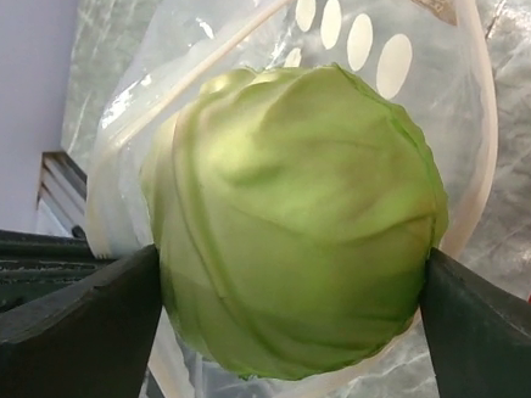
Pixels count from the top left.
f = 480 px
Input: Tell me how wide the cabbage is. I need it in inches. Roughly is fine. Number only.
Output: 3
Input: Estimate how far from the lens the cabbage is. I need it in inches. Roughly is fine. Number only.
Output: 5
